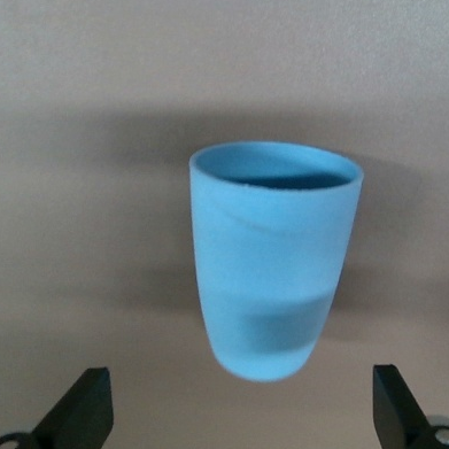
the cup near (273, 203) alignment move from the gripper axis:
Right 1.1 cm and up 6.2 cm.
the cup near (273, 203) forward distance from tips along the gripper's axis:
2.2 cm.
